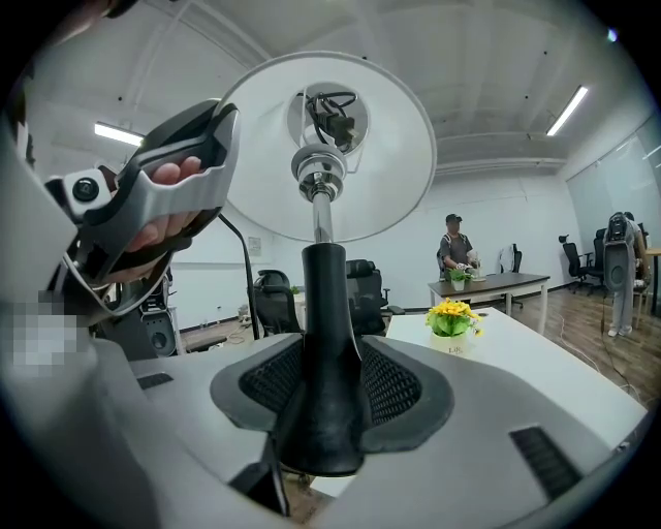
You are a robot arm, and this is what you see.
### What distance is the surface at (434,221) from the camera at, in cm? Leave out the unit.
294.2

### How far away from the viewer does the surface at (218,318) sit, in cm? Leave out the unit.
337.0

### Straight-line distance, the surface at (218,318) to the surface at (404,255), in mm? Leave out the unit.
4801

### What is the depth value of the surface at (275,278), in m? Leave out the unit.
1.169

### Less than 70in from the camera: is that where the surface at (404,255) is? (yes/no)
no

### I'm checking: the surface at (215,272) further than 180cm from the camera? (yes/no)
yes

